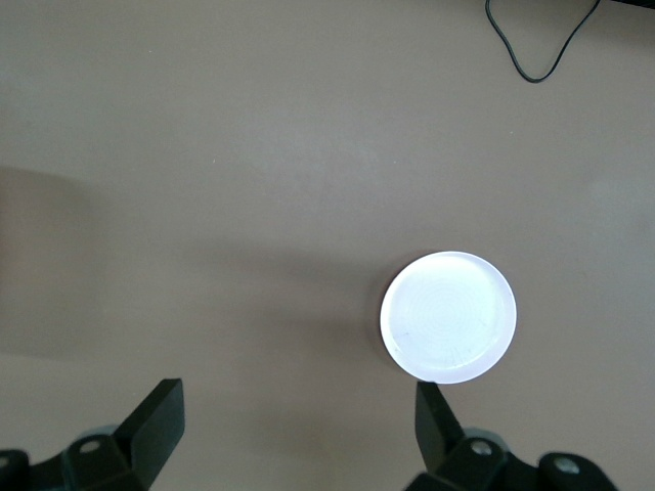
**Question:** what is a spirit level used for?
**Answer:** it's used to check whether a surface is perfectly horizontal or vertical.

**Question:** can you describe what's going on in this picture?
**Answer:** a flat white disc that looks like a plate sits on a plain greyish-beige surface, with soft shadows around it. two dark gripper fingers poke in from the bottom, and a thin dark cable loops down at the top right.

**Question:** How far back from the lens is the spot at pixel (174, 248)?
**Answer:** Approximately 541 millimeters.

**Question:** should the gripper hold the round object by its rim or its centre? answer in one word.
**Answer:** rim

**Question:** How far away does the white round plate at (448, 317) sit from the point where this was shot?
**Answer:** Approximately 549 millimeters.

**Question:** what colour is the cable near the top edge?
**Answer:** the cable is black.

